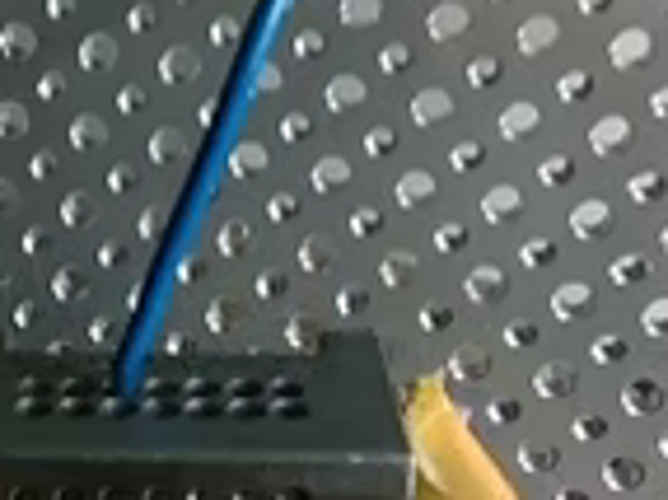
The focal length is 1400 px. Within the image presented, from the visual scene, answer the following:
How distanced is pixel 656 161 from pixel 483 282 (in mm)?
48

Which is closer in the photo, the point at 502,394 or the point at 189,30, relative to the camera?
the point at 189,30

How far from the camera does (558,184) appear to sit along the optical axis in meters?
0.33

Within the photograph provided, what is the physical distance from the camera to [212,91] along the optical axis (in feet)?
1.10

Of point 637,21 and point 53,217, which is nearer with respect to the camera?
point 637,21

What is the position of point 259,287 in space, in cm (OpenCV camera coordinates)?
(-1.8, 0.9, 34.8)

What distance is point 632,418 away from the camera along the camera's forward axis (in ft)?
1.14

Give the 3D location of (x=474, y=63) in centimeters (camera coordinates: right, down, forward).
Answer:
(3.1, -4.3, 32.6)

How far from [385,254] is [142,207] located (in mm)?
60

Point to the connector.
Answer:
(165, 422)

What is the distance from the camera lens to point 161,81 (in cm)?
33.2

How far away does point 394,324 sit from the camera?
1.134ft

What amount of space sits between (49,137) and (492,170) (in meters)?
0.11

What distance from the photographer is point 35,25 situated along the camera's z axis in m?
0.33

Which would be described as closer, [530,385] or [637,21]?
[637,21]

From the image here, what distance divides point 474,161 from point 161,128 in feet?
0.24

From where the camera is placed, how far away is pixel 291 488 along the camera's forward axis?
118mm

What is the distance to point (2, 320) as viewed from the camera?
1.157ft
